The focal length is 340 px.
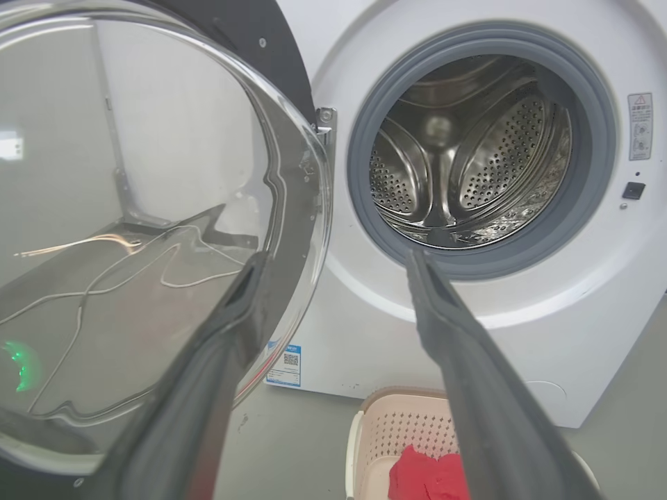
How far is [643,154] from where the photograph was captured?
400 millimetres

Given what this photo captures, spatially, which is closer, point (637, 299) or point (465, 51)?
point (465, 51)

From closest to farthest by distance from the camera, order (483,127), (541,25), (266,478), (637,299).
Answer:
(541,25), (637,299), (266,478), (483,127)

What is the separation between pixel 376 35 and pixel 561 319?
485mm

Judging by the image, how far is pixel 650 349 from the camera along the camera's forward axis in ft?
2.78

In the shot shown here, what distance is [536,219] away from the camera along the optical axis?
0.49 m

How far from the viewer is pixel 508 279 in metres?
0.51

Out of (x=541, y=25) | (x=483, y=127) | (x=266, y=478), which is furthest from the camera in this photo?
(x=483, y=127)

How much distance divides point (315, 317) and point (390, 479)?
28.1cm

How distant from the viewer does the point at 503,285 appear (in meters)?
0.52

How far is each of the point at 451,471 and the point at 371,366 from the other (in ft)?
0.65

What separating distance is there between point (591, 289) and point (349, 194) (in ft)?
1.25

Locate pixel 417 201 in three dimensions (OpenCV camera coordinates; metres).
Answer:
(0.214, -0.123, 0.866)

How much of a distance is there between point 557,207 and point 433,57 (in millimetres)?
275

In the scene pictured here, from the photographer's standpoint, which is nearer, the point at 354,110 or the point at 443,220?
the point at 354,110

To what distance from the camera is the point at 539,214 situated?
489 millimetres

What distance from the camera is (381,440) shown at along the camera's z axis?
574mm

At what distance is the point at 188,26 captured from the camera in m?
0.24

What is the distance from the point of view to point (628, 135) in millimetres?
393

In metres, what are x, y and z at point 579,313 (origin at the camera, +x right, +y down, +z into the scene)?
(0.371, 0.097, 0.499)

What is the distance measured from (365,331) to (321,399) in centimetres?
21.3

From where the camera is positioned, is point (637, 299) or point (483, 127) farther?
point (483, 127)

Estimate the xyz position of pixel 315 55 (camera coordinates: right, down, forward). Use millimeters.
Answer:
(-23, -232, 399)
